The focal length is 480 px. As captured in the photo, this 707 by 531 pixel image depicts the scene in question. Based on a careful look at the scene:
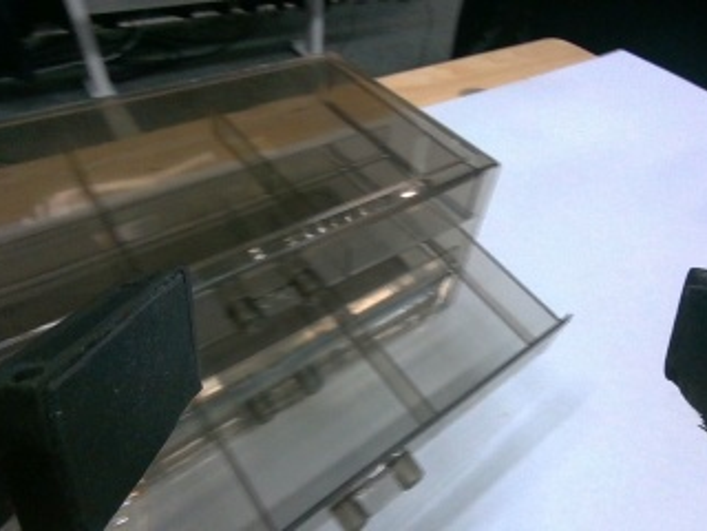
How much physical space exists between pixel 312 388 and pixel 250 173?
0.368 feet

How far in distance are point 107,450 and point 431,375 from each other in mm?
208

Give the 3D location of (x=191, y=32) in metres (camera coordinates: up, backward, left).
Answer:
(0.867, -1.821, 0.600)

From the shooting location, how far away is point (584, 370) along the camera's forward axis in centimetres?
26.6

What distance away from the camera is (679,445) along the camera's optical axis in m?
0.238

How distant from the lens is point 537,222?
35.1cm

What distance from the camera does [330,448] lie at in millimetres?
228

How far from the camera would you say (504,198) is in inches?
14.54

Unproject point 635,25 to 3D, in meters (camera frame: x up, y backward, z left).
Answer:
(0.481, -0.916, -0.564)

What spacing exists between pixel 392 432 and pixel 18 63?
1540 mm

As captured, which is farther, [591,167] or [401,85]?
[401,85]

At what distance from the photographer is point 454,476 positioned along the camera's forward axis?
222 millimetres

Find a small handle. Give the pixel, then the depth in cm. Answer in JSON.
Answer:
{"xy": [370, 494], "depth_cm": 16.7}

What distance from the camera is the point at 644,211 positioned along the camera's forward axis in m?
0.371

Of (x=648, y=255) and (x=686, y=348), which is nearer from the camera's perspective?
(x=686, y=348)

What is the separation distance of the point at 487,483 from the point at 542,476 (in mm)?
28

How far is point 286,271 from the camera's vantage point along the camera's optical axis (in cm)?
17.6

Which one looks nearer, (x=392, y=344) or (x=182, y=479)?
(x=182, y=479)
